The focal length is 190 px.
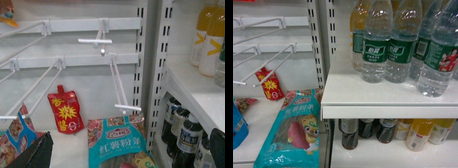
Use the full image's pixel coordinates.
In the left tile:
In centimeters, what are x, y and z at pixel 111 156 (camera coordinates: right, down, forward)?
(-0.2, 19.8, 51.4)

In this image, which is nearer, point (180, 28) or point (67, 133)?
point (180, 28)

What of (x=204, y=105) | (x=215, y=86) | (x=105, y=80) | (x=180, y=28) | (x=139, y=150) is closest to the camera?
(x=204, y=105)

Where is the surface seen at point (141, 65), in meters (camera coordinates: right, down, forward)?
(0.092, -0.056, 0.620)

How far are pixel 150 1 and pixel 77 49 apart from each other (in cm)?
24.5

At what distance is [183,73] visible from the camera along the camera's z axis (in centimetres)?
52.3

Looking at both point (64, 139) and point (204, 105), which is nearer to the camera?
point (204, 105)

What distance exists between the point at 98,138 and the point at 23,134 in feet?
0.892

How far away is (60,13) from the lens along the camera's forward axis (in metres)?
0.512

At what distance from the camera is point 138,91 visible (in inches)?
26.14

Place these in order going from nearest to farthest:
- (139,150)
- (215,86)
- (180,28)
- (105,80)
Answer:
(215,86) < (139,150) < (180,28) < (105,80)

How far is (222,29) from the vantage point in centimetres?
43.7

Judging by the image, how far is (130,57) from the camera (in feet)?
1.868

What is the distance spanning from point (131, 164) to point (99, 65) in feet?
0.978

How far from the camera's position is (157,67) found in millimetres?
621

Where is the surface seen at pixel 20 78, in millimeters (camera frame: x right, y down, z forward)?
(-278, -18, 585)

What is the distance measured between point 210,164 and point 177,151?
12.4cm

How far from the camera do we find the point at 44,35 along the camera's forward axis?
19.53 inches

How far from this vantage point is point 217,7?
18.35 inches

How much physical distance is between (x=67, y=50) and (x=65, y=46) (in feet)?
0.039

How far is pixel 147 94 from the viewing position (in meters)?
0.691

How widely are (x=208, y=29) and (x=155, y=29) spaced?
0.526ft

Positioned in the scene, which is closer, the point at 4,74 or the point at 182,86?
the point at 182,86
